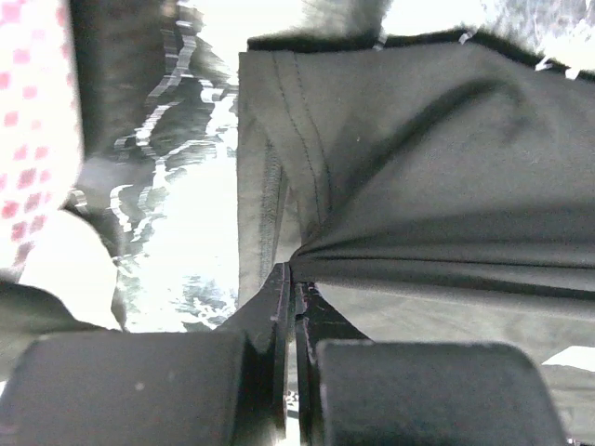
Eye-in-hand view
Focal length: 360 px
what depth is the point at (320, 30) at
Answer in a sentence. The point at (320, 30) has a depth from the camera of 122 mm.
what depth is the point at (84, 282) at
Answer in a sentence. The point at (84, 282) has a depth from the camera of 262 mm.
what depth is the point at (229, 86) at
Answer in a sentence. The point at (229, 86) has a depth from the camera of 142 mm.
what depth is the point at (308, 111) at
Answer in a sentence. The point at (308, 111) has a depth from the camera of 147 mm.
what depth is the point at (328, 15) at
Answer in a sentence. The point at (328, 15) has a depth from the camera of 118 mm.
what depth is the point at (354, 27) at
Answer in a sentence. The point at (354, 27) has a depth from the camera of 120 mm.
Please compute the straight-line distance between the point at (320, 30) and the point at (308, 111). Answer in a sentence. A straight line from the point at (320, 30) to the point at (308, 111) would be 32 mm long.
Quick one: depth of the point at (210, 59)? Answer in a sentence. The estimated depth of the point at (210, 59) from the camera is 135 mm.
